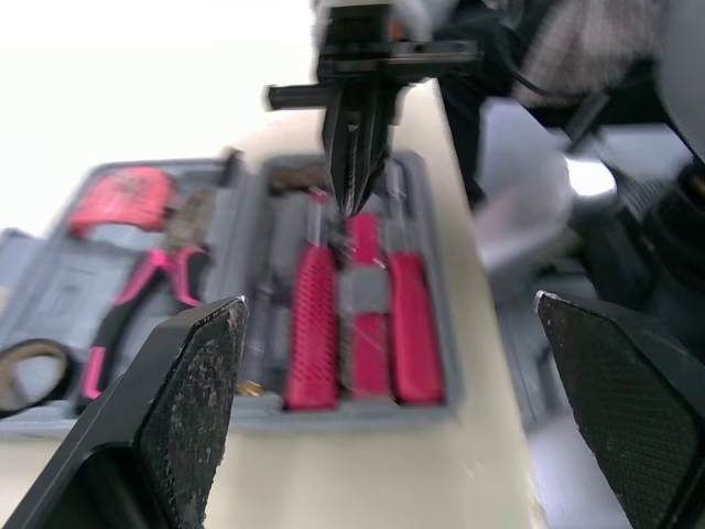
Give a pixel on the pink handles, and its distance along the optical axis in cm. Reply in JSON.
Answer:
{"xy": [365, 240], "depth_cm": 25.9}

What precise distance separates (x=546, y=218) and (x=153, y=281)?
12.95 inches

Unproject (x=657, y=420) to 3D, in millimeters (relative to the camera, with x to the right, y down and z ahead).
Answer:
(45, 22, 63)

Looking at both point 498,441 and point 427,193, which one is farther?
point 427,193

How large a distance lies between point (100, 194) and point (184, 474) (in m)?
0.284

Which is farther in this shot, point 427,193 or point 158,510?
point 427,193

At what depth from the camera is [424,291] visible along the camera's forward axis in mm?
238

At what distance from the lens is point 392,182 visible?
299 mm

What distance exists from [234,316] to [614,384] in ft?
0.243

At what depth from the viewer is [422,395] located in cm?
19.9

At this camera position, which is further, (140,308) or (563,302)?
(140,308)

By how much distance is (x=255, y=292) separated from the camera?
0.791 ft

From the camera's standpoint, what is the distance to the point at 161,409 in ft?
0.193

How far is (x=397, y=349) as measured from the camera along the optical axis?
0.213 metres

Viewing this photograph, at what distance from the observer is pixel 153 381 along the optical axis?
6.1 cm

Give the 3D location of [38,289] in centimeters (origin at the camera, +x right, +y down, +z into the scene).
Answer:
(-18.4, 1.0, 24.6)

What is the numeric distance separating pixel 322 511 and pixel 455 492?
5.8 cm

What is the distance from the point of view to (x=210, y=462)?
0.248 feet
